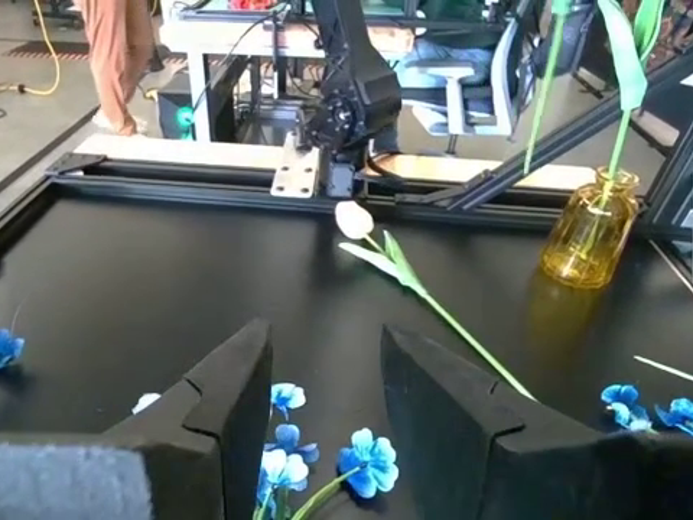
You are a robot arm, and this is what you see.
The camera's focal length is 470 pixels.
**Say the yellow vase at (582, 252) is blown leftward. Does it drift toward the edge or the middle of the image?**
the middle

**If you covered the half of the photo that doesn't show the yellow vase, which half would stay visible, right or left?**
right

